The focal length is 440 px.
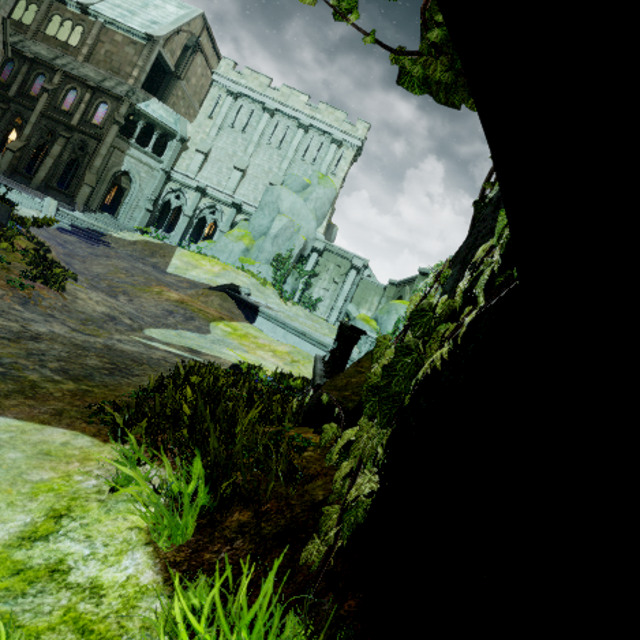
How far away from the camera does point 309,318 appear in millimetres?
30015

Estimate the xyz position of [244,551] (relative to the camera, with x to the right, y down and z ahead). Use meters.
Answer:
(-0.42, 1.30, 2.62)

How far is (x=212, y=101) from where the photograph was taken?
118 feet

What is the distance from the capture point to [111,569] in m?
2.48

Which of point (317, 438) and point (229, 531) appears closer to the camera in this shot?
point (229, 531)

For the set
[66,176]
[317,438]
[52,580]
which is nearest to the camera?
[52,580]

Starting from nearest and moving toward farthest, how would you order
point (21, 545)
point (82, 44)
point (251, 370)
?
point (21, 545), point (251, 370), point (82, 44)

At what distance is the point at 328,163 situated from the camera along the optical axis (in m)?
36.0

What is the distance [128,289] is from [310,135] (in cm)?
2515

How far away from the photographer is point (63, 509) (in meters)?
2.87

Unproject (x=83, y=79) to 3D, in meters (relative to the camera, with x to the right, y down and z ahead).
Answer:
(-17.71, -18.16, 31.98)

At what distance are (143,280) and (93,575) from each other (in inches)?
721

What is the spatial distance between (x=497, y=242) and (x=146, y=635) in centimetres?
245

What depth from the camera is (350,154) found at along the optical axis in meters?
36.3

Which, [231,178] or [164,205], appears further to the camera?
[164,205]

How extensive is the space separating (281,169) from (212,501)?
118ft

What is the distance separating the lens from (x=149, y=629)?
2180mm

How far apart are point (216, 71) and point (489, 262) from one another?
4027cm

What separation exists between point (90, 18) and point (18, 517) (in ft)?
139

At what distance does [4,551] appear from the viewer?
8.32 feet

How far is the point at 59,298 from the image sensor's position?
1056 cm

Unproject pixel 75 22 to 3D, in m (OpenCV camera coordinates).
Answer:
(-19.15, -23.45, 33.05)
